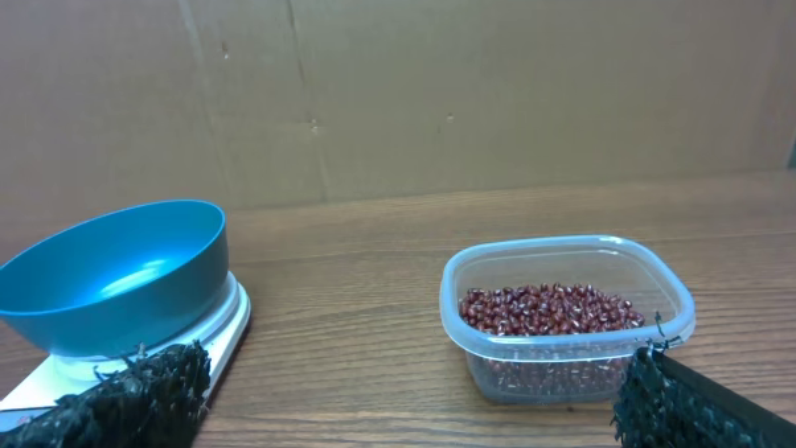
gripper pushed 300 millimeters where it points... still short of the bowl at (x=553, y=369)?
No.
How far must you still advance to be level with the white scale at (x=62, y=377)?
17.1 centimeters or so.
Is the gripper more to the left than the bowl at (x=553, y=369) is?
Yes.
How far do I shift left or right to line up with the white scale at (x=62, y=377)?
27.6 centimeters left, more or less.
